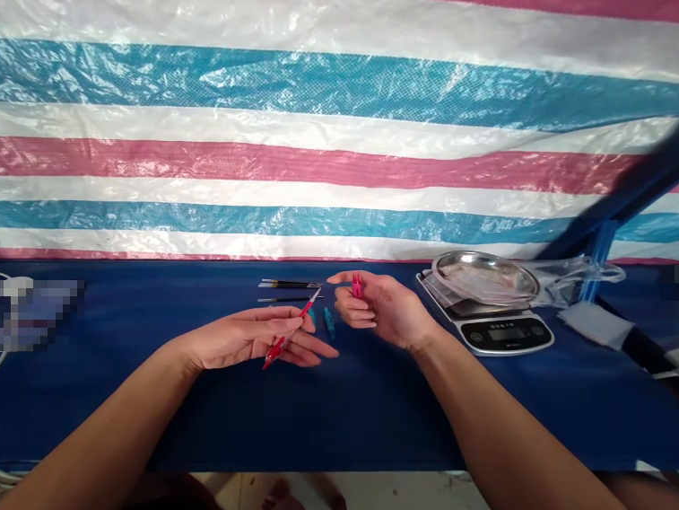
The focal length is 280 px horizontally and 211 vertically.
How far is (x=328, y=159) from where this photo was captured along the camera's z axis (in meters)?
0.426

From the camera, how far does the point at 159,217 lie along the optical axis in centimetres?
47.2

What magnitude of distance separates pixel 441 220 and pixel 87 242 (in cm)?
67.1

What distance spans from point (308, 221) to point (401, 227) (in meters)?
0.171

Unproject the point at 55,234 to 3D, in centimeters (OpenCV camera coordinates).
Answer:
(-53.4, -5.3, 45.0)

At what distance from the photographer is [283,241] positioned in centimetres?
53.4

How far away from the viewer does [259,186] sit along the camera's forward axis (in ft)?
1.511

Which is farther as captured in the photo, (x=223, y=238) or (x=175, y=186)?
(x=223, y=238)

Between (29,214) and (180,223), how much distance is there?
257 millimetres

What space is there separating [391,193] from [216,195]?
0.972 ft

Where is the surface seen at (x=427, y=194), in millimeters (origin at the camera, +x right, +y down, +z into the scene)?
(141, -131, 503)

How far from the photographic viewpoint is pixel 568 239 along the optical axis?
585 millimetres

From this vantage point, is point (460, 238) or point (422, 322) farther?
point (460, 238)

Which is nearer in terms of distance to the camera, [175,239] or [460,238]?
[175,239]

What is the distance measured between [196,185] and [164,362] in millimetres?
359

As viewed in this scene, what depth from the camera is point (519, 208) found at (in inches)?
20.32

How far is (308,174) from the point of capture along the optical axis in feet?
1.483

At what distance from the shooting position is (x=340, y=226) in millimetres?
538

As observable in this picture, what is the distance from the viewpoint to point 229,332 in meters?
0.284

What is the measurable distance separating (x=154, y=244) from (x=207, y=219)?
0.433ft

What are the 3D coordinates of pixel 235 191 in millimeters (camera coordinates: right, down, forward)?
(-177, -144, 461)
